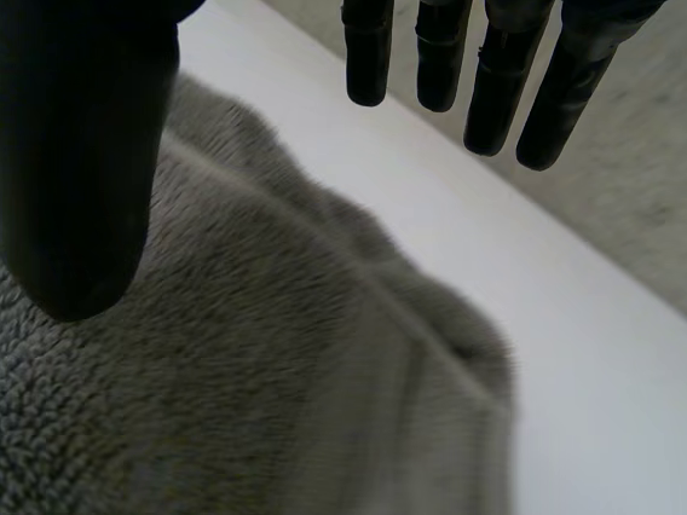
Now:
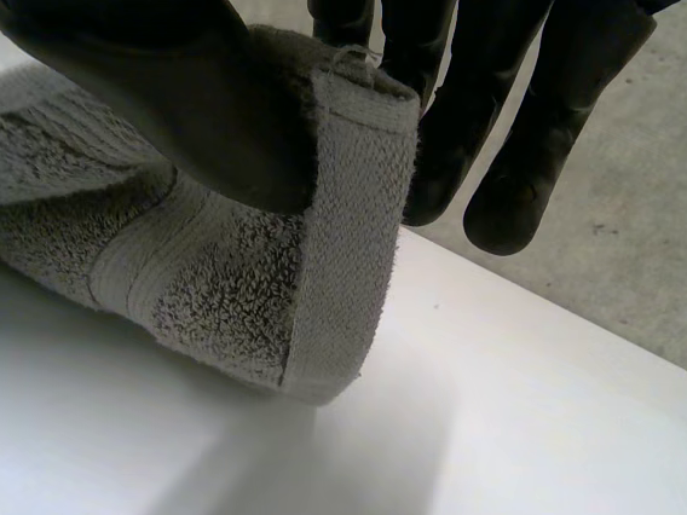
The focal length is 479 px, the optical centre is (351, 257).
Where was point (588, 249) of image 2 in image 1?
out of view
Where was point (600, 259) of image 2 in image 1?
out of view
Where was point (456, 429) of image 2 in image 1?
out of view
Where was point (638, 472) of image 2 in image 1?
out of view
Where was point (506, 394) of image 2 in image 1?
out of view
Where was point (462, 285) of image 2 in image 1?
[679, 349]
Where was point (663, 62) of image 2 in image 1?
out of view
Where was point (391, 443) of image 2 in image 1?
out of view
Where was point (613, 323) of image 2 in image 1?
out of view
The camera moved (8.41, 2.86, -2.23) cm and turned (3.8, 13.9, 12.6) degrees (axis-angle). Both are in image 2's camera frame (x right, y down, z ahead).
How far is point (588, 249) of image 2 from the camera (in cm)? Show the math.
Match in image 1: out of view, so can't triangulate
Depth ≈ 57.1 cm
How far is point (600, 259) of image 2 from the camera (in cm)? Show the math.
Match in image 1: out of view, so can't triangulate
Depth ≈ 56.9 cm
